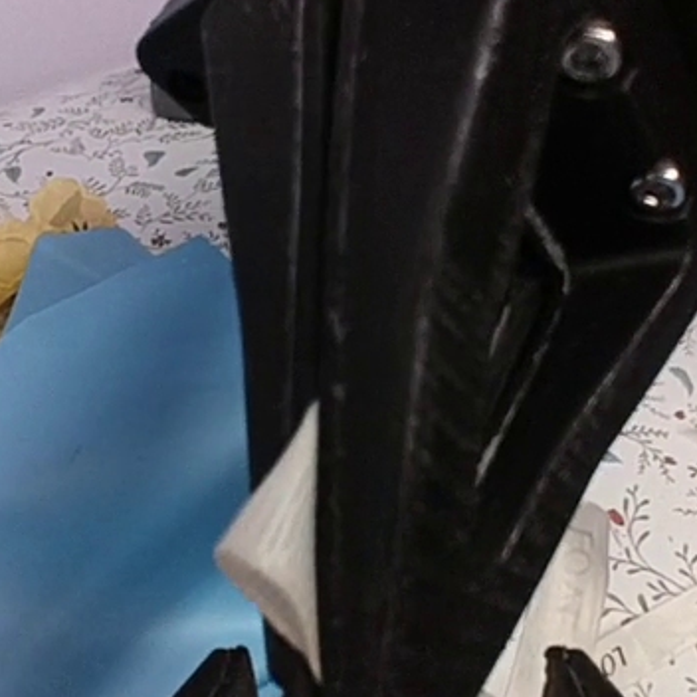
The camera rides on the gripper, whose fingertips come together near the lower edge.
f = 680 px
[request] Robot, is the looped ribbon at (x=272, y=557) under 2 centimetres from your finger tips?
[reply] no
